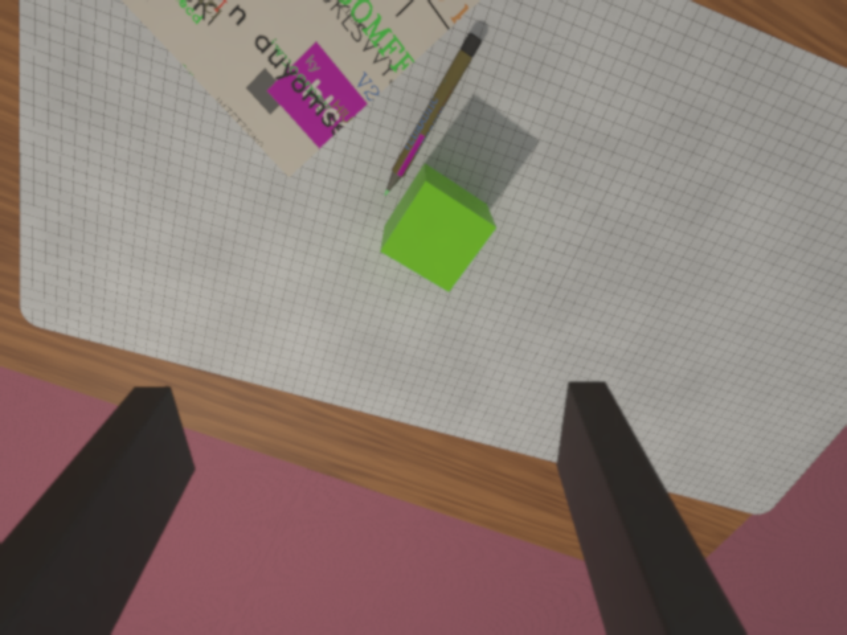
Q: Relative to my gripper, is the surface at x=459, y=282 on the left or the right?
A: For the surface at x=459, y=282, it's right.
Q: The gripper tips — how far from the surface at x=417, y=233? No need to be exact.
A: The surface at x=417, y=233 is 10 in away.
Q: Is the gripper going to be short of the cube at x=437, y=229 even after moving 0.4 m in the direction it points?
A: no
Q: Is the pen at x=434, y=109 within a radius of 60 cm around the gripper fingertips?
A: yes
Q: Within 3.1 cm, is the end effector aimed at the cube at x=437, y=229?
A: no
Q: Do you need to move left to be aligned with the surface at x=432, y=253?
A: no
